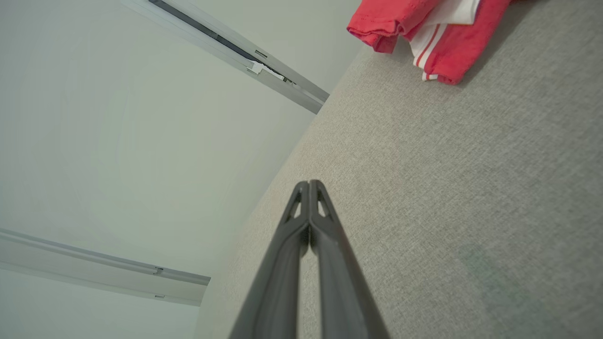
| pixel (400, 18) depth value | 16.3 centimetres |
| shallower of pixel (65, 135) and pixel (547, 72) | pixel (547, 72) |
| pixel (553, 100) distance from viewpoint | 12.3 centimetres |
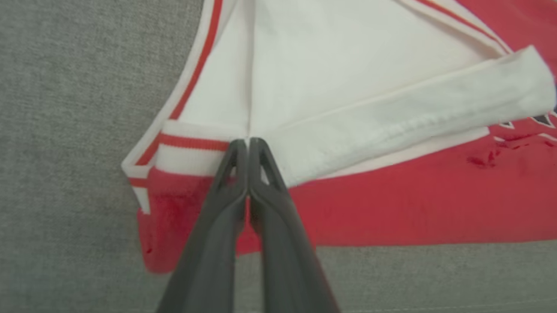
| pixel (68, 190) depth value | 9.9 centimetres |
| shallower of pixel (196, 10) and pixel (528, 193) | pixel (196, 10) |
| pixel (120, 243) distance from viewpoint | 10.9 centimetres |
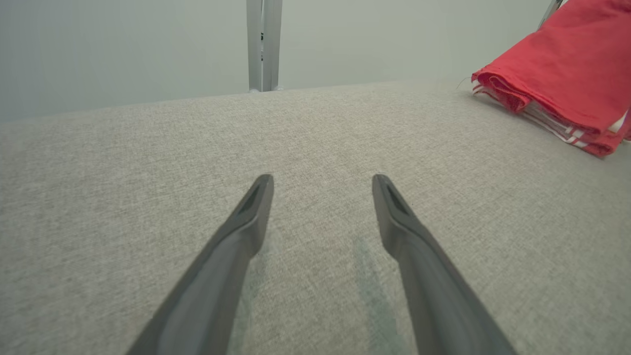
| pixel (72, 9) depth value | 35.0 centimetres |
| shallower of pixel (153, 12) and pixel (424, 300) | pixel (424, 300) |
| pixel (228, 7) distance from viewpoint | 46.3 centimetres |
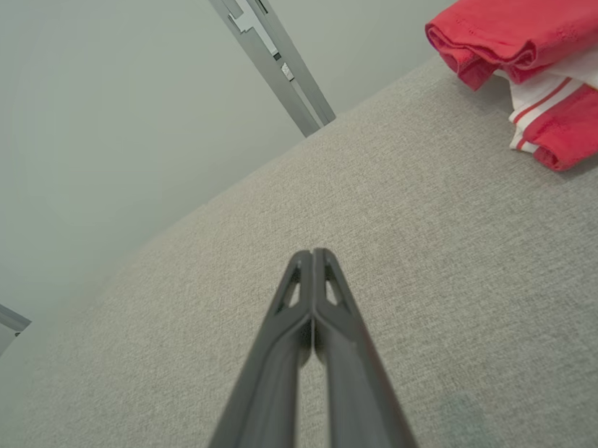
| pixel (508, 31) depth value | 21.0 centimetres |
| shallower of pixel (561, 271) and pixel (238, 122) | pixel (561, 271) |
| pixel (98, 2) distance from viewpoint | 59.4 centimetres |
